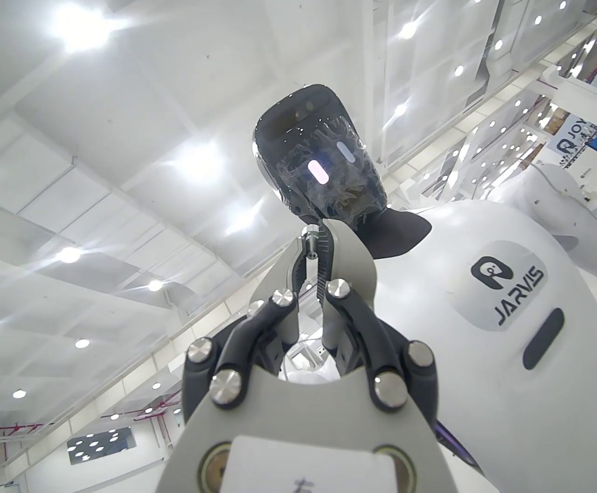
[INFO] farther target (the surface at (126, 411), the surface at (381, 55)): The surface at (126, 411).
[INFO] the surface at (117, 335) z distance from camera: 4.51 m.
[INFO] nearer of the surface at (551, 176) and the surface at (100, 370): The surface at (551, 176).
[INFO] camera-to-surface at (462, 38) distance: 3.60 m.
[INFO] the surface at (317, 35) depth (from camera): 2.84 m.
